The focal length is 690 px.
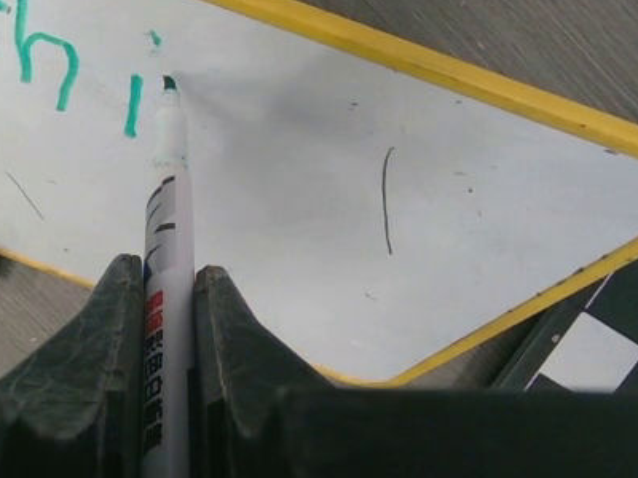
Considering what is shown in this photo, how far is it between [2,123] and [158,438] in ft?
0.510

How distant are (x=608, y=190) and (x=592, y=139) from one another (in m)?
0.020

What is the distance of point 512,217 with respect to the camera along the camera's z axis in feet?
0.646

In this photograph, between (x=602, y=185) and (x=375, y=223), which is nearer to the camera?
(x=602, y=185)

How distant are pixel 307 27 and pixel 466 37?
0.689 ft

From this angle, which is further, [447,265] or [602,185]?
[447,265]

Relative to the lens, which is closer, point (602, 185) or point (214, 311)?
point (214, 311)

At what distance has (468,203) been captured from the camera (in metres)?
0.195

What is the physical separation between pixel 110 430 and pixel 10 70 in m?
0.151

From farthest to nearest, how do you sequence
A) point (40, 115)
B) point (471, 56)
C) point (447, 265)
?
point (471, 56) > point (447, 265) > point (40, 115)

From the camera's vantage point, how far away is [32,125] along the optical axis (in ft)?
0.691

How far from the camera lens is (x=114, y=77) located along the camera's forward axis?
7.08 inches

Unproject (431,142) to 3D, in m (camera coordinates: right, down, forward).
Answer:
(0.027, -0.024, 0.177)

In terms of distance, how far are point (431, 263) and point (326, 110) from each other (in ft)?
0.246

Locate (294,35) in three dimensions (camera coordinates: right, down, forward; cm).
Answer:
(-0.6, -4.6, 15.4)

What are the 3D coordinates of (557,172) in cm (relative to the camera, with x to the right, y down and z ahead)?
(5.6, -1.6, 17.8)

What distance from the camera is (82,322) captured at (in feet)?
0.334

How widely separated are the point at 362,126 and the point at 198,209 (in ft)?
0.250

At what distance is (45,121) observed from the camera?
0.676 ft

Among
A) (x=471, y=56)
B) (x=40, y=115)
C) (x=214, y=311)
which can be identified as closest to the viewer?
(x=214, y=311)

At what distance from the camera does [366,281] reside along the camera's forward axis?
0.820 feet

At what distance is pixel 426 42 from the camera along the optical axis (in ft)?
1.117

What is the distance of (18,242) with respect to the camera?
29.6 centimetres
